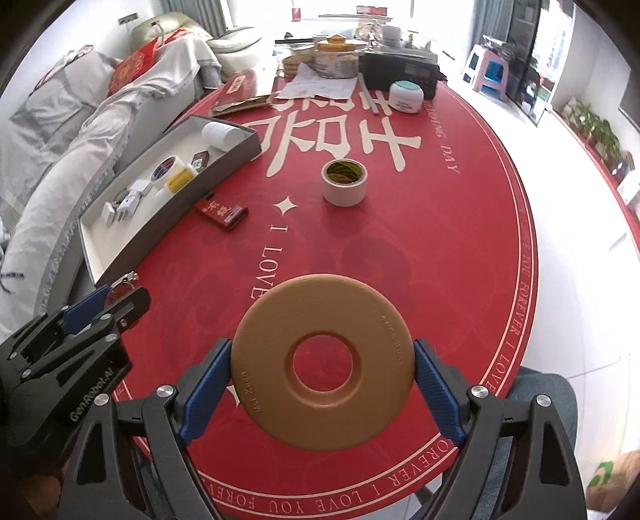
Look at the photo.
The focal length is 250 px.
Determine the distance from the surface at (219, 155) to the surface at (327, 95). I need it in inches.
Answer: About 9.5 in.
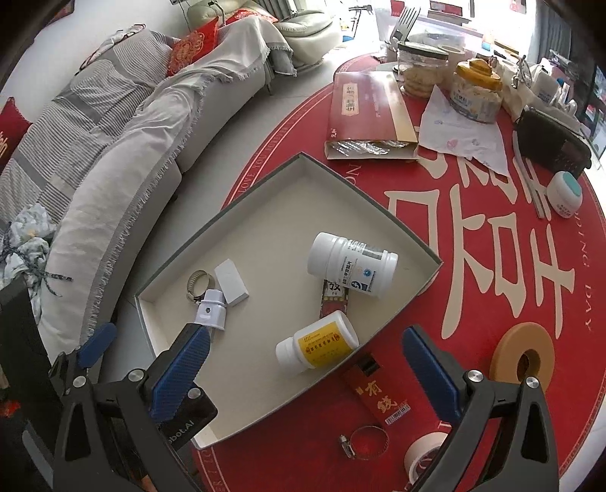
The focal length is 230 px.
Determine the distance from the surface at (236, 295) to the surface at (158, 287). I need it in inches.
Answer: About 4.9 in.
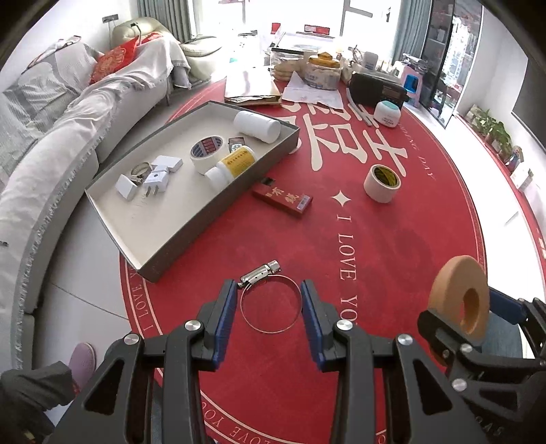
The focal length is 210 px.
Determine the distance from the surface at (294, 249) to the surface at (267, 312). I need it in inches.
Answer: About 2.8 in.
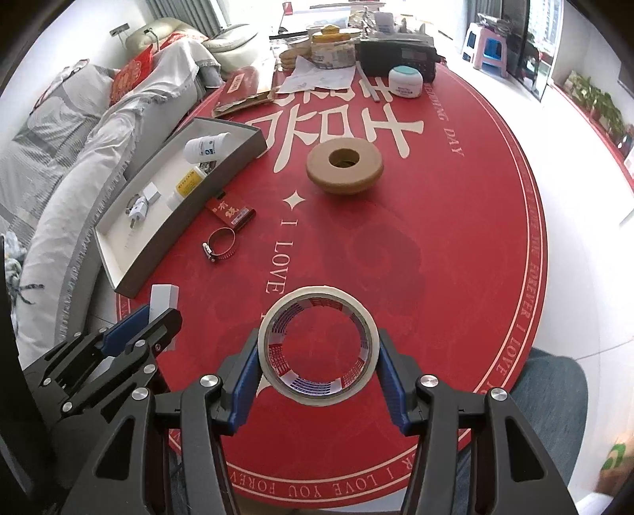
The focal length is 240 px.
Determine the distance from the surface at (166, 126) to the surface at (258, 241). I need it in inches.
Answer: About 51.4 in.
